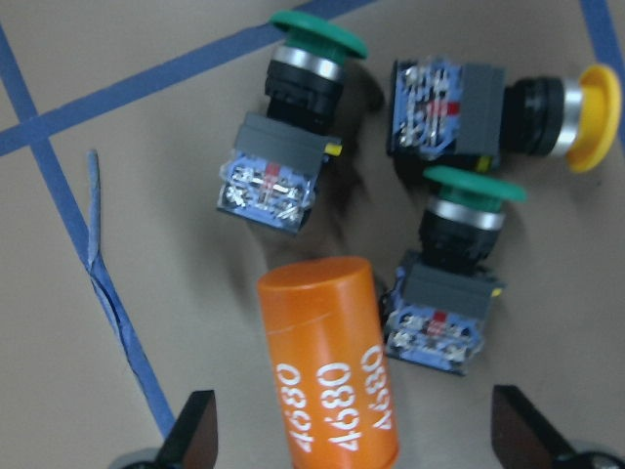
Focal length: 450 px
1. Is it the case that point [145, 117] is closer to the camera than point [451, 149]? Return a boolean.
false
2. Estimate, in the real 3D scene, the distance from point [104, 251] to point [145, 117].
6.4 centimetres
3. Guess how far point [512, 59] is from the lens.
18.5 centimetres
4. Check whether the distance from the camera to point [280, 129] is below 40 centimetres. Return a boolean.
true
